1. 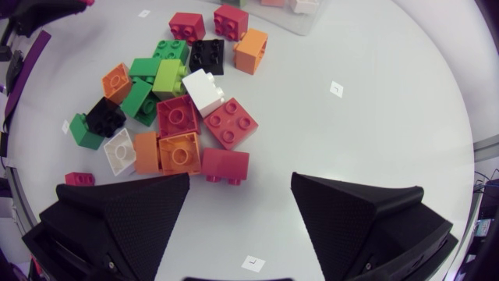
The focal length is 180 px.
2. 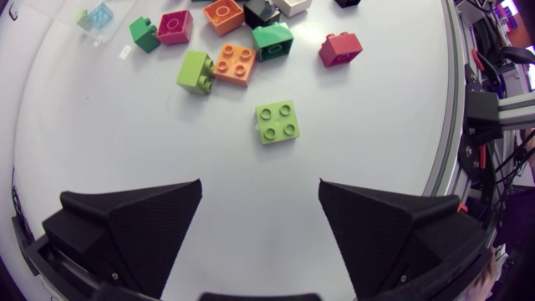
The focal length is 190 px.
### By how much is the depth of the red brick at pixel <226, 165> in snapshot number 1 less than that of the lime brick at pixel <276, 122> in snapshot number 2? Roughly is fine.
33 millimeters

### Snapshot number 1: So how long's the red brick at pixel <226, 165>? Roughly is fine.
32 millimeters

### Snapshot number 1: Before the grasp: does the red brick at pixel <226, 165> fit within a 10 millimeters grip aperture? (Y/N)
N

